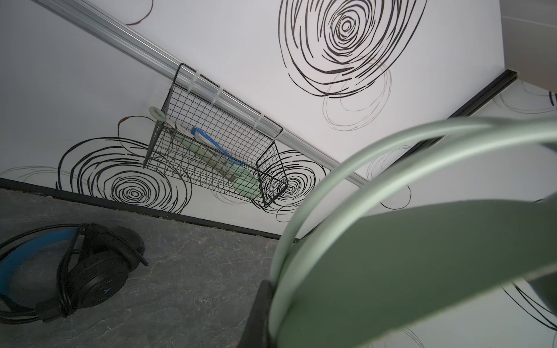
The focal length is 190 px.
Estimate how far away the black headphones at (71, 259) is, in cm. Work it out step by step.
Real size ≈ 17.4 cm
Edge pixels: (69, 224), (75, 311)
Apparent size = √((75 - 69)² + (311 - 224)²) = 87 px
Depth = focal length × real size / apparent size = 190 × 17.4 / 87 = 38.0 cm
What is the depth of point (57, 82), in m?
0.375
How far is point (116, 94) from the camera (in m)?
0.410
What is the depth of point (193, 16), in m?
0.351
